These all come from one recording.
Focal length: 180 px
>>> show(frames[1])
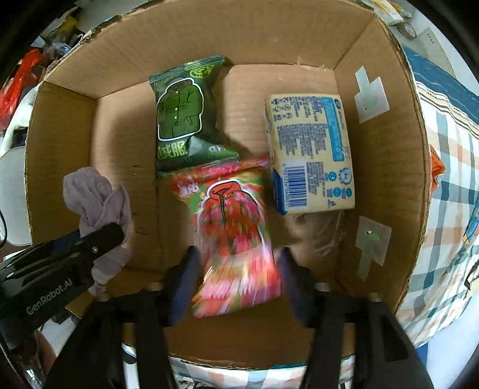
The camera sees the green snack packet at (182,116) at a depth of 5.0 inches.
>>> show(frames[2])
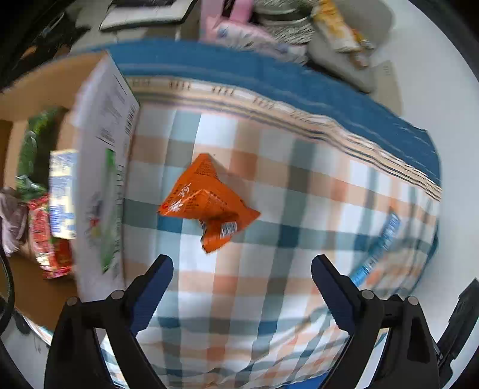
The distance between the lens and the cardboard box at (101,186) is 4.6 inches.
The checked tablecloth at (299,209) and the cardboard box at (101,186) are 8.0 inches apart.
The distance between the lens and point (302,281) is 8.8 inches.
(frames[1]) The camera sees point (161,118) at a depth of 5.0 inches.
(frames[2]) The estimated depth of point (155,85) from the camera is 6.3 inches.
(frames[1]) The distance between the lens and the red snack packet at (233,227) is 5.6 inches.
